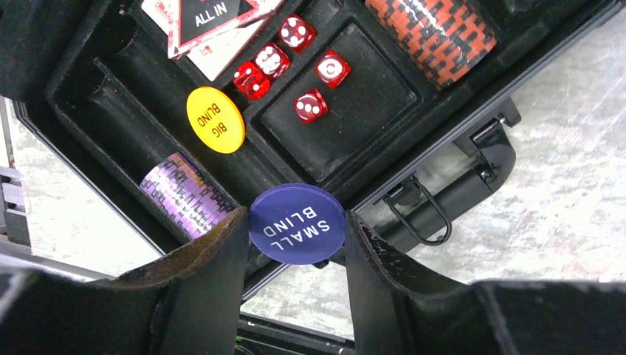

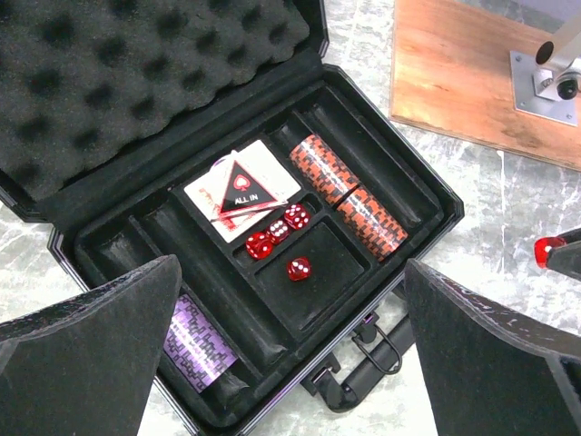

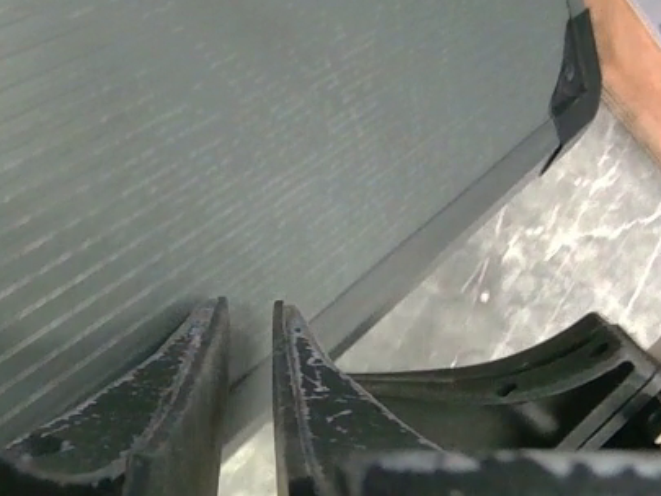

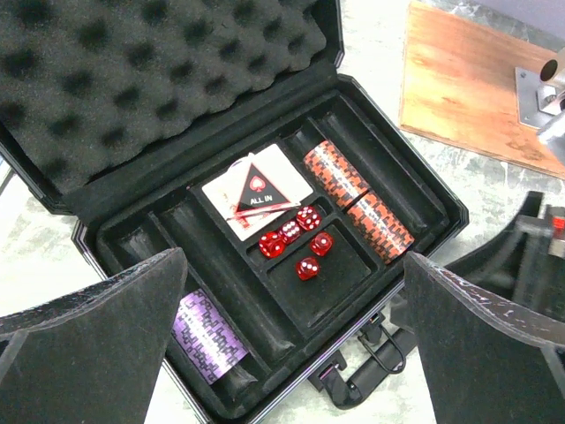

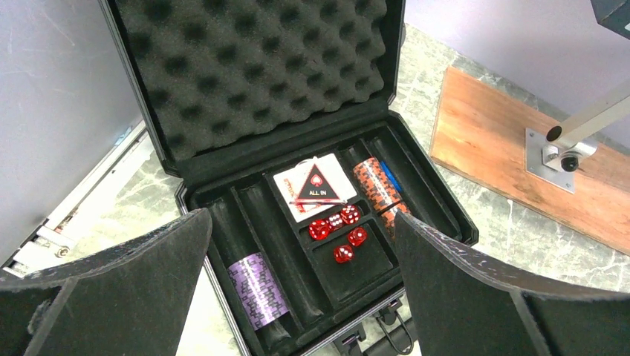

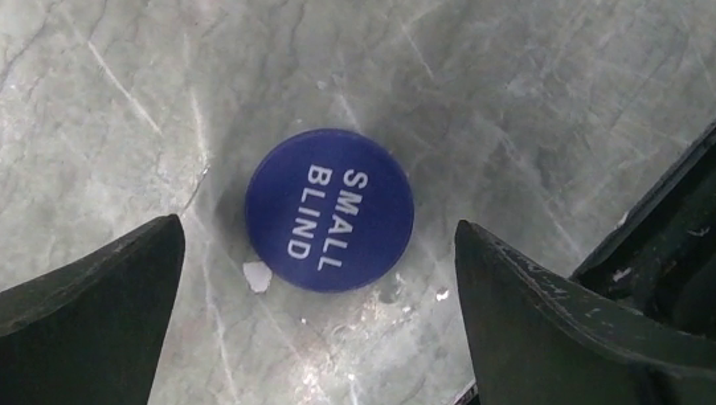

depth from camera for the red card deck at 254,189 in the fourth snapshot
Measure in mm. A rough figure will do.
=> 361 mm.
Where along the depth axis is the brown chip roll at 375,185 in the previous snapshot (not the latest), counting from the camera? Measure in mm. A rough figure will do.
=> 412 mm.
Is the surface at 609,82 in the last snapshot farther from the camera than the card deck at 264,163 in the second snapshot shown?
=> No.
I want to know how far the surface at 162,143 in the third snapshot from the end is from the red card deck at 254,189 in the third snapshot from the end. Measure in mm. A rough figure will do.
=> 91 mm.
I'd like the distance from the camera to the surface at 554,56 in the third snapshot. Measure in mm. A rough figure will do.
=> 249 mm.
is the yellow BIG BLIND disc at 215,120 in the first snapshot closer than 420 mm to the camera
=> Yes.
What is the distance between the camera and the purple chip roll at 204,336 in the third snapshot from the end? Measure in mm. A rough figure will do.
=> 307 mm.
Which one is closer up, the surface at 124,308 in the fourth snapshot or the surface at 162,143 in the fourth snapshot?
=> The surface at 124,308 in the fourth snapshot.
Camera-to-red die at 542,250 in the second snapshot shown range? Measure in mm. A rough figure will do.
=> 250 mm.
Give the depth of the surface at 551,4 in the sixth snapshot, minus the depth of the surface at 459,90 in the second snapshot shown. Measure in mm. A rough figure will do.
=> -344 mm.
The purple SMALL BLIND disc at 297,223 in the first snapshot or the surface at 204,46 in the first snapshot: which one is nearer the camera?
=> The purple SMALL BLIND disc at 297,223 in the first snapshot.
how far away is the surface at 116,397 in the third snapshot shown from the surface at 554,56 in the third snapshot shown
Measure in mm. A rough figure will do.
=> 209 mm.
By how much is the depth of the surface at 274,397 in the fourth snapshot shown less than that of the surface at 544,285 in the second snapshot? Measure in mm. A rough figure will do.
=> 141 mm.
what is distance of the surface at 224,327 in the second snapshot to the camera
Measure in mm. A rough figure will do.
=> 335 mm.
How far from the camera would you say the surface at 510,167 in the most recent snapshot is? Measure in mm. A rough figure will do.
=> 161 mm.
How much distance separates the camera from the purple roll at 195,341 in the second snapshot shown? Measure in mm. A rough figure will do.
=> 304 mm.
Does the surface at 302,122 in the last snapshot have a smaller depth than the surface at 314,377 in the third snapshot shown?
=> No.
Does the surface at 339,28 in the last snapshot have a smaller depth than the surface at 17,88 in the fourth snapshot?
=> Yes.
